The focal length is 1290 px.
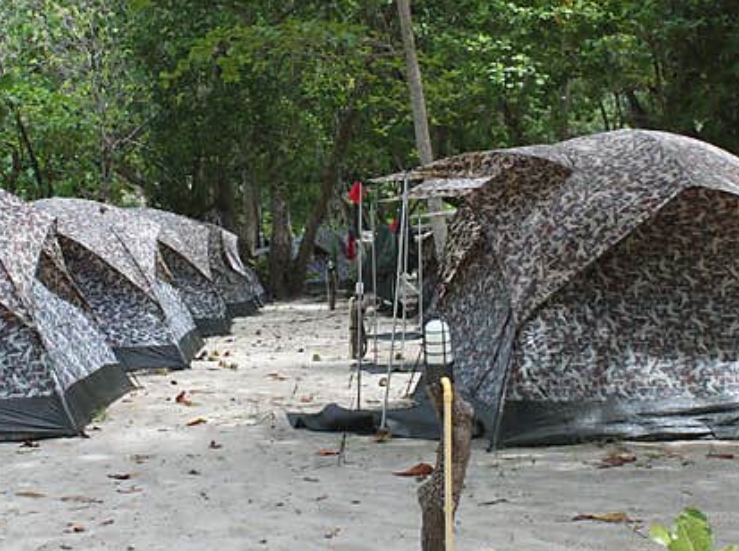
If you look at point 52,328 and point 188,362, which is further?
point 188,362

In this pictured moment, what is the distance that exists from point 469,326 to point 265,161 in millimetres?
23108

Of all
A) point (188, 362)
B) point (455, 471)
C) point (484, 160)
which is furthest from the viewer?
point (188, 362)

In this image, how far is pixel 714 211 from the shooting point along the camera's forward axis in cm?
874

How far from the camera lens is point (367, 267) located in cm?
2470

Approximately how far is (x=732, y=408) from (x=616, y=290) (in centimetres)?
110

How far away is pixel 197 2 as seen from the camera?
24139 mm

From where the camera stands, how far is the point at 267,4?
23250mm

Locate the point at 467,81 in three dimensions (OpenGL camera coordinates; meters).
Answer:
(1.62, 3.20, -21.45)

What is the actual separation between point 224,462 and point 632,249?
10.2ft

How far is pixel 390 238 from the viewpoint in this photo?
2463 centimetres

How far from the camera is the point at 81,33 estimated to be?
27796 millimetres

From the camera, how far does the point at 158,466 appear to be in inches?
328

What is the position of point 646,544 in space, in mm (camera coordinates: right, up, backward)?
(1245, -1211, -5828)

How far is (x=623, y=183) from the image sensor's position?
8.85 metres

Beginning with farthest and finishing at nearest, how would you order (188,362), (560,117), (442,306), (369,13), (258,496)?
(560,117), (369,13), (188,362), (442,306), (258,496)

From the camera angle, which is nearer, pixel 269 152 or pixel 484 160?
pixel 484 160

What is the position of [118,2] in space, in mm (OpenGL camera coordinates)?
(-5236, 5696, -26987)

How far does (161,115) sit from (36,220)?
17.7 m

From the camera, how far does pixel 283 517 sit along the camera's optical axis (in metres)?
6.61

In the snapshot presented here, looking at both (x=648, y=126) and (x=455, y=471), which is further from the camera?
(x=648, y=126)

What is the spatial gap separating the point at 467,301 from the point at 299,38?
10730mm

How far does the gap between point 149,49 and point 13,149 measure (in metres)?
3.86
